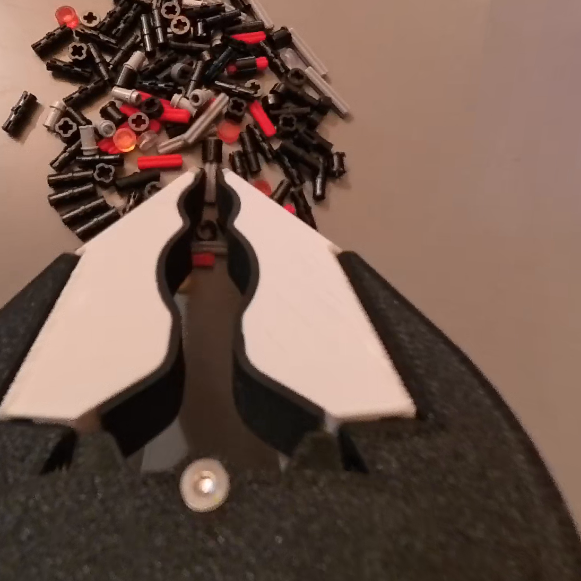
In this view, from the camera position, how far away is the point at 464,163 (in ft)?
0.583

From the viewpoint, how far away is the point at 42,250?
13.3 centimetres

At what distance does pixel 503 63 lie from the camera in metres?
0.186

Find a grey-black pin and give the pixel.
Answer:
[210, 166]

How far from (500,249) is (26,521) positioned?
6.89 inches

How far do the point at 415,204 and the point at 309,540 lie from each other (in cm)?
14.0

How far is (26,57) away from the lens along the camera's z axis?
13.1 centimetres

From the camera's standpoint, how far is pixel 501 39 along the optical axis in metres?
0.186

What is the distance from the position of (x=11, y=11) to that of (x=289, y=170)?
12.2 cm

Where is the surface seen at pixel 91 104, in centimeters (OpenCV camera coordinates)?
(-7.3, -6.9, 13.9)

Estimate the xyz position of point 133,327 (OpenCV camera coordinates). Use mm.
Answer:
(-29, 6, 77)

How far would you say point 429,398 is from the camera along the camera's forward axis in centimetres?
7.5

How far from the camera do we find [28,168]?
13.1cm

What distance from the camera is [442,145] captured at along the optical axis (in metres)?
0.176
